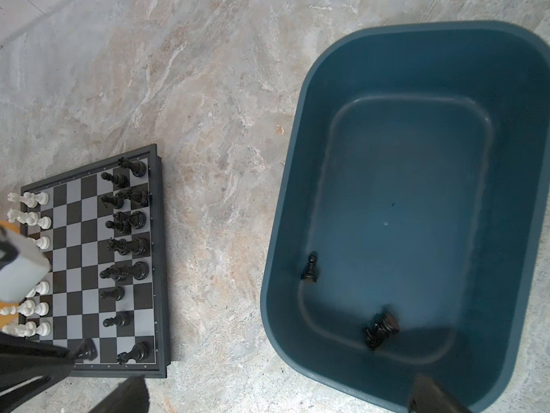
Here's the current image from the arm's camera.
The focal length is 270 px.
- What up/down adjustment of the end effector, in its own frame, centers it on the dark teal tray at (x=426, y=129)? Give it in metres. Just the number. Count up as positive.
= 0.060
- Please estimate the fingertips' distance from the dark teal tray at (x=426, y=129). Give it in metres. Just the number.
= 0.245
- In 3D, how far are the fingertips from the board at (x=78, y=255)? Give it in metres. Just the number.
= 0.360
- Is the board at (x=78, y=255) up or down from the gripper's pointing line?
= down
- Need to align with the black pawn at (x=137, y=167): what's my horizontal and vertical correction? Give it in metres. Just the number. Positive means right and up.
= -0.161, 0.014
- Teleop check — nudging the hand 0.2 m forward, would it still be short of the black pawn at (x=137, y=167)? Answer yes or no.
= yes
